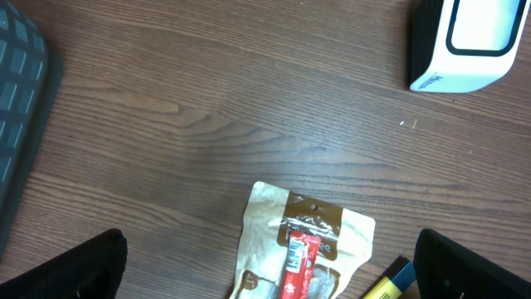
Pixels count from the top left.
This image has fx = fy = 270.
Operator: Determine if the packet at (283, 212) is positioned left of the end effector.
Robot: nope
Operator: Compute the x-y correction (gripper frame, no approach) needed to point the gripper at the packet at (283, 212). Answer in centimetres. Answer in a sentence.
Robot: The sideways and vertical offset from the gripper's axis to the packet at (283, 212) is 1.9 centimetres to the right and 13.2 centimetres down.
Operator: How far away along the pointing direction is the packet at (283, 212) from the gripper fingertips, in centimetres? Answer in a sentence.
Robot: The gripper's remaining advance to be level with the packet at (283, 212) is 18.1 centimetres.
